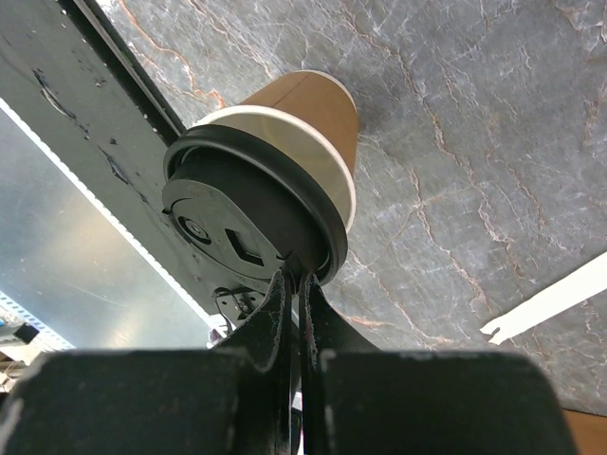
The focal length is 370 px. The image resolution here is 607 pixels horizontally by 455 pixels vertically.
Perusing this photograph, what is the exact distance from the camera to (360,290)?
13.64 inches

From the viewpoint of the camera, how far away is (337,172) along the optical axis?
0.151 metres

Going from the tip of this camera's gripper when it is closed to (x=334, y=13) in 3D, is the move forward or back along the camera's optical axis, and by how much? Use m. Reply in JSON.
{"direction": "forward", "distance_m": 0.054}

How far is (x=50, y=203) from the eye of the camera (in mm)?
383

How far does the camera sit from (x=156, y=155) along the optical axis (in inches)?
11.96

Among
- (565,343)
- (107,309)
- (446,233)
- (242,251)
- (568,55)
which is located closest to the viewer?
(242,251)

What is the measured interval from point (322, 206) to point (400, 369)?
0.103m

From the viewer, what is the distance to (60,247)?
0.435 metres

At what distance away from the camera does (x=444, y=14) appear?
0.621ft

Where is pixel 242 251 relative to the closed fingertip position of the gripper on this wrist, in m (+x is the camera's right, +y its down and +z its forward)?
(-0.024, -0.011, 0.012)

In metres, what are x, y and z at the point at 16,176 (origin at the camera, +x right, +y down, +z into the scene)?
(-0.286, -0.052, 0.368)

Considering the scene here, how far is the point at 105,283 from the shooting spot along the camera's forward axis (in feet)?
1.517

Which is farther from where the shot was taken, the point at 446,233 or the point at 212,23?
the point at 446,233

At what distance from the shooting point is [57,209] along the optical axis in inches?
15.21

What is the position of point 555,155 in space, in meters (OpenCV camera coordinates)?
(0.152, -0.043, 0.220)

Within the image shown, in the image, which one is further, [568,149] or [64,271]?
[64,271]

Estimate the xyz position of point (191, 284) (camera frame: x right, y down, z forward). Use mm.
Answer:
(-122, 63, 410)

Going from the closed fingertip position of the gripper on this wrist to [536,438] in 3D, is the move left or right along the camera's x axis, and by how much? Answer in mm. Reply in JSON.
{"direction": "right", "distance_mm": 21}

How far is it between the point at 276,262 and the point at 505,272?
224mm

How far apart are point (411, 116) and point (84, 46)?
229 millimetres

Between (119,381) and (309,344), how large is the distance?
0.051 meters

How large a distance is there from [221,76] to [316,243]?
159 millimetres

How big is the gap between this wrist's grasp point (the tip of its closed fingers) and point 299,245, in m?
0.019

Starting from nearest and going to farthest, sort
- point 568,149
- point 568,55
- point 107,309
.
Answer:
1. point 568,55
2. point 568,149
3. point 107,309

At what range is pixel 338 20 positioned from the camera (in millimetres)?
204

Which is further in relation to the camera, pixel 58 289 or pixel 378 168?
pixel 58 289

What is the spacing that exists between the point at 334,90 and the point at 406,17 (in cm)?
5.2
